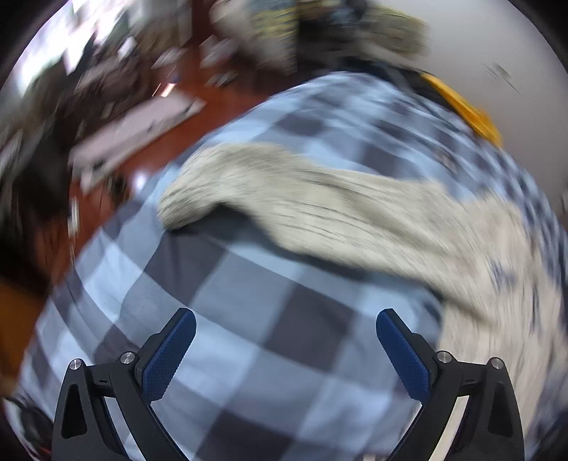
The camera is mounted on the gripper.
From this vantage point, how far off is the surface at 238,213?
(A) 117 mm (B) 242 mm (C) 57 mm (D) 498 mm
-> (B)
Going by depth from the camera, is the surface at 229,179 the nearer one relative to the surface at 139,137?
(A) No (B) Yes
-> (B)
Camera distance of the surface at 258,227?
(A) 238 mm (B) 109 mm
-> (A)
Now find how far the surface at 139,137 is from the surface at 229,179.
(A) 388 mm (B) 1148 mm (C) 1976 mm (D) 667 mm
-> (B)
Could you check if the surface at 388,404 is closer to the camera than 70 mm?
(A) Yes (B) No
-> (B)
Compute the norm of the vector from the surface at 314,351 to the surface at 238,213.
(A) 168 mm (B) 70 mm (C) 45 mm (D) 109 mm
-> (A)
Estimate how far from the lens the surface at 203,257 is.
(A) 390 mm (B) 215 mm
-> (B)
